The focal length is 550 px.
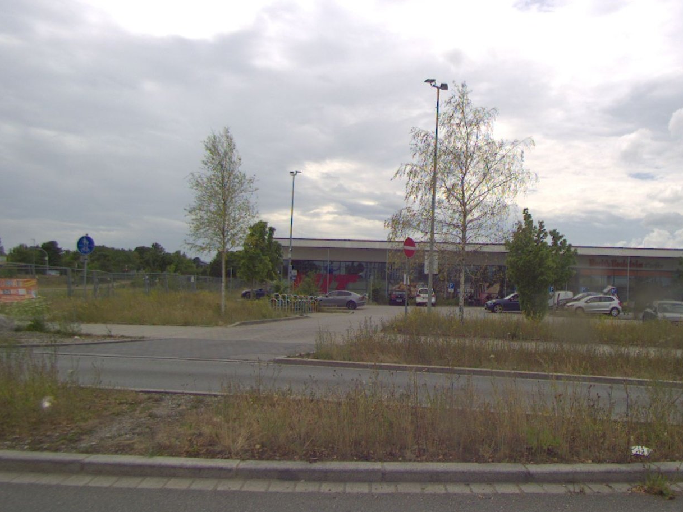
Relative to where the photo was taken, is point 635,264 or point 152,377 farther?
point 635,264

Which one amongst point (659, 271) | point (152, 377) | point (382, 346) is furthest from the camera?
point (659, 271)

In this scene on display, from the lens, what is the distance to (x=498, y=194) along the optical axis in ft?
58.7

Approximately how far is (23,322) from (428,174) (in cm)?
1226

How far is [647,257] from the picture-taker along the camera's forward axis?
5983 cm

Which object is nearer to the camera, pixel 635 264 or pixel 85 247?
pixel 85 247

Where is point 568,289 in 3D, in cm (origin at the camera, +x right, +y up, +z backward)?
(2116, -296, -4982)

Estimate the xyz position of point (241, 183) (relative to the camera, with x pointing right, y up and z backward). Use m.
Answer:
(-3.67, 2.55, -21.01)

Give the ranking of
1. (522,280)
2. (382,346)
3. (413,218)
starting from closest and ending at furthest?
1. (382,346)
2. (413,218)
3. (522,280)

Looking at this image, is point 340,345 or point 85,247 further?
point 85,247

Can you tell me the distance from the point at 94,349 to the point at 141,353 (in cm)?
111

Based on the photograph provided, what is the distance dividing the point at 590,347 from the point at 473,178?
7.52 meters

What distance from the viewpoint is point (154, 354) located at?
35.8 feet

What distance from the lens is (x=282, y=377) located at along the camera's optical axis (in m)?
8.34

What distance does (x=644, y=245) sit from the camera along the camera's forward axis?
55.7m

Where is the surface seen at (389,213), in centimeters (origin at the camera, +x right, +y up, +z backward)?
(160, 133, -1809)

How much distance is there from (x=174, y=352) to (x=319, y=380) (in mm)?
4173

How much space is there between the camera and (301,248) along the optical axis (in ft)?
214

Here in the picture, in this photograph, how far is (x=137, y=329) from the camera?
1502 cm

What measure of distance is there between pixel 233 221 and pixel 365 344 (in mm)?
11065

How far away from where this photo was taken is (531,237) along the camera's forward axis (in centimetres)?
2261

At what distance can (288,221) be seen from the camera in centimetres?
4524

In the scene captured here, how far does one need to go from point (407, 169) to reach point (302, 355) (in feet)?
34.3
